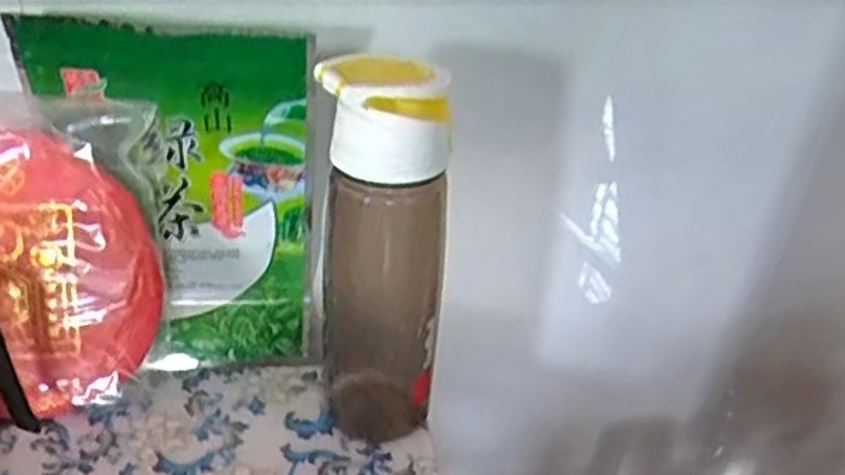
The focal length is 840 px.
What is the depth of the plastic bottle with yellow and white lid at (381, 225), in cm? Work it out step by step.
Edges: (379, 56), (388, 441)
Actual size ~ 23.9 cm
Size in the image = sqrt((388 - 379)**2 + (441 - 56)**2) = 385 px
Distance = focal length * actual size / size in the image = 840 * 23.9 / 385 = 52.1 cm
